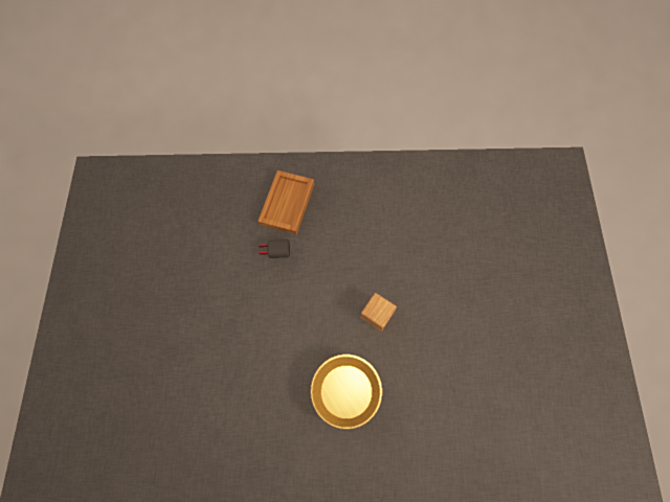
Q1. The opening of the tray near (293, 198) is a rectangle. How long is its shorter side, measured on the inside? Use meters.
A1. 0.048

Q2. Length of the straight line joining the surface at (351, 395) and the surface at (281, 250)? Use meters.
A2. 0.240

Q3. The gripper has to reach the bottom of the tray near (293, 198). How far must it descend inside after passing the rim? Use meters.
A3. 0.008

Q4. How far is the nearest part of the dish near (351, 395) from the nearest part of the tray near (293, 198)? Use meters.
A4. 0.209

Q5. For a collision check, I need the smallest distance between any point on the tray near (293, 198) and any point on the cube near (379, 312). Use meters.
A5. 0.161

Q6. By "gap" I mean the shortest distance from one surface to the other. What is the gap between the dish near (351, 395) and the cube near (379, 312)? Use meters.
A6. 0.053

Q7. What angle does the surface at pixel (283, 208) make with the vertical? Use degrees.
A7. 90

